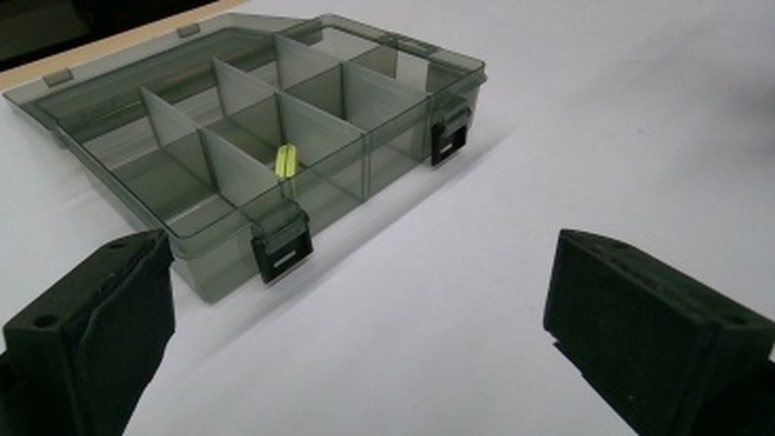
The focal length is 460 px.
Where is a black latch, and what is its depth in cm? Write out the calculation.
Position in the image: (281, 243)
Opposite edges: (255, 256), (309, 219)
Span in the image = √((309 - 255)² + (256 - 219)²) = 65 px
Physical span ≈ 2.7 cm
Depth = focal length · physical span / span in the image = 460 · 2.7 / 65 = 19.1 cm
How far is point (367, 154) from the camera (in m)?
0.214
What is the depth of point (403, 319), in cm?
18.4
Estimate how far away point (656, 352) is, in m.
0.074
